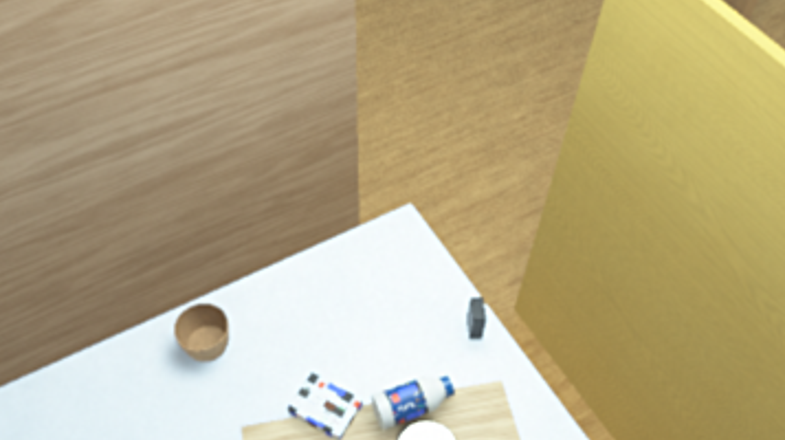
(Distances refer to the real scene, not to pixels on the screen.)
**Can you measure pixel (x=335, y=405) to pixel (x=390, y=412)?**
3 inches.

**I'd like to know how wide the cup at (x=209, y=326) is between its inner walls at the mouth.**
3 inches.

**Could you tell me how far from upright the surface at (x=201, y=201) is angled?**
0 degrees.

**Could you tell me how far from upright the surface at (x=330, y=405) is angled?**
90 degrees.

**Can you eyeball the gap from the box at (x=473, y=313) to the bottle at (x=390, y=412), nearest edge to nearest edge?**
3 inches.

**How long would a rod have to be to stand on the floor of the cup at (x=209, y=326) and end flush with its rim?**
2 inches.

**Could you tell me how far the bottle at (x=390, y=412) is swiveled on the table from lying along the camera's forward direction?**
66 degrees.

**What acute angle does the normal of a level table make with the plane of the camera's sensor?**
53 degrees.

